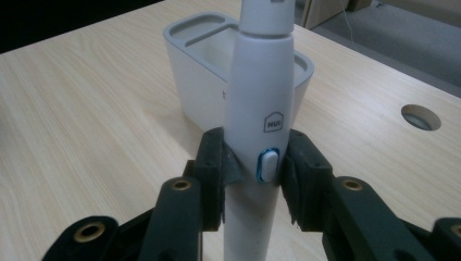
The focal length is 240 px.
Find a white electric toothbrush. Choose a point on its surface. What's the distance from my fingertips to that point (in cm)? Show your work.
Where the fingertips would meet: pixel (248, 148), depth: about 11.2 cm
White electric toothbrush: pixel (261, 90), depth: about 7.7 cm
Ahead = object depth - fingertip depth = 7.7 - 11.2 = -3.5 cm
Right of the fingertips: about 0.1 cm
Down from the fingertips: about -2.1 cm
Distance = sqrt(ahead^2 + right^2 + down^2) = sqrt((-3.5)^2 + 0.1^2 + (-2.1)^2) = 4.1 cm
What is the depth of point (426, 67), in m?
1.55
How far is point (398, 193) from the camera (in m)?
0.26
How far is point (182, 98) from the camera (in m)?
0.29
